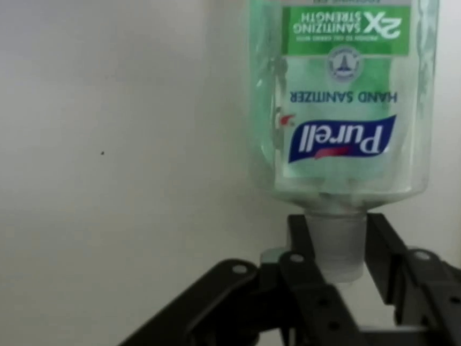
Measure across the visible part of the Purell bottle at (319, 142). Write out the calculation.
Physical span ≈ 6.5 cm
Endpoints: (254, 142), (430, 142)
Apparent span = 430 − 254 = 176 px
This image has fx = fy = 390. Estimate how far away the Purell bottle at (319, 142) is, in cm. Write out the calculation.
Depth = focal length × physical span ÷ apparent span = 390 × 6.5 ÷ 176 = 14.4 cm
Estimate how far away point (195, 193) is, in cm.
19.7
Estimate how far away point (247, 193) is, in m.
0.196
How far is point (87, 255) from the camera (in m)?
0.204
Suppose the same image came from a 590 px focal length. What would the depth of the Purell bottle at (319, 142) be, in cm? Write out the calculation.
Depth = focal length × physical span ÷ apparent span = 590 × 6.5 ÷ 176 = 21.8 cm
